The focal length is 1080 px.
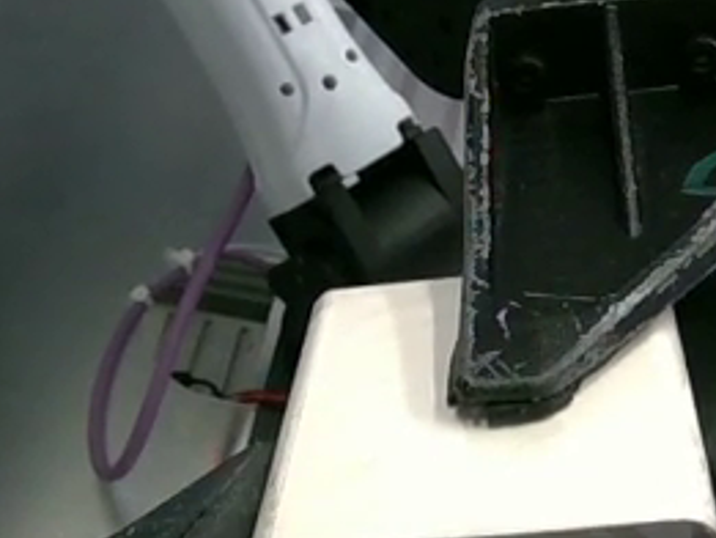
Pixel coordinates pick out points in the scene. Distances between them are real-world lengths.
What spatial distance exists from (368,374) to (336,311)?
0.01m

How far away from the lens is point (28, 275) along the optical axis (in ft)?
1.98

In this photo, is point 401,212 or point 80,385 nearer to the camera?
point 401,212

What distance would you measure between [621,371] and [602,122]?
57 millimetres

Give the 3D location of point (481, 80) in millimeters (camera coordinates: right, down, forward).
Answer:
(21, -31, 181)

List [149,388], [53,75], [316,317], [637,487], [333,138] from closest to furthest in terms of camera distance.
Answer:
[637,487], [316,317], [333,138], [149,388], [53,75]

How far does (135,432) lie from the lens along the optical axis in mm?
539

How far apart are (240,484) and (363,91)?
1.160 feet

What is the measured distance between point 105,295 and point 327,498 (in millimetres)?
488

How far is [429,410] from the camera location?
0.14 m

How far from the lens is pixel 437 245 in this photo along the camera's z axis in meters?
0.47

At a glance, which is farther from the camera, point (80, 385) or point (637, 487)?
point (80, 385)

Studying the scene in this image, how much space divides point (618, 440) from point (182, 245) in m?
0.51

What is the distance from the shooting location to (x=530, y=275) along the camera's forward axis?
0.490 ft

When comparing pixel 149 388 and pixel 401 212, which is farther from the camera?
pixel 149 388

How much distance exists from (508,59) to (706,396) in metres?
0.07

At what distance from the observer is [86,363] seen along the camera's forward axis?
57.4cm

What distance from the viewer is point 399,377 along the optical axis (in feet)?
0.47

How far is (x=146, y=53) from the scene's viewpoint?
2.309 feet

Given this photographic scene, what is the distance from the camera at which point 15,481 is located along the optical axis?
0.54 m

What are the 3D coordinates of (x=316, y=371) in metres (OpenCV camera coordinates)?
(-0.005, 0.014, 0.147)

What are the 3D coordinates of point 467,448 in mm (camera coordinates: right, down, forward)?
(13, 22, 130)

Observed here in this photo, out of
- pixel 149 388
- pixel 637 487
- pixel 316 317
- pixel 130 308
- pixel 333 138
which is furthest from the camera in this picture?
pixel 130 308
